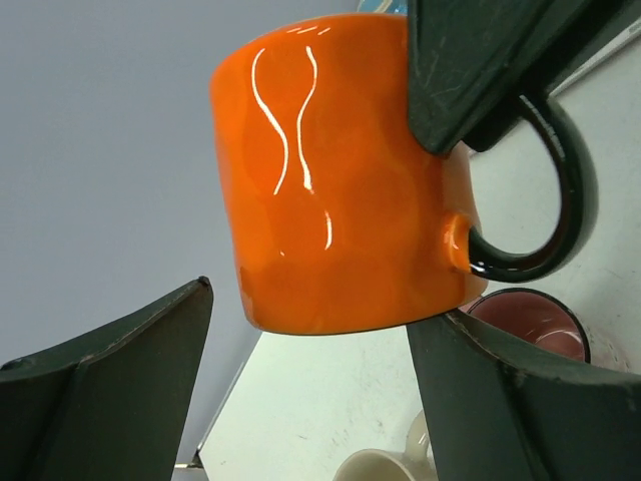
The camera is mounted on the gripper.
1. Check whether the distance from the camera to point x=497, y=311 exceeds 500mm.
no
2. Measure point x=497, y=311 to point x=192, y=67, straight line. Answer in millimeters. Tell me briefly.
Point x=192, y=67 lies at a distance from point x=497, y=311 of about 448mm.
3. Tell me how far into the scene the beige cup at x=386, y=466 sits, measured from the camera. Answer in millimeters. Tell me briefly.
The depth of the beige cup at x=386, y=466 is 297mm.
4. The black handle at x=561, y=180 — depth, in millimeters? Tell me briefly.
The black handle at x=561, y=180 lies at roughly 85mm from the camera.
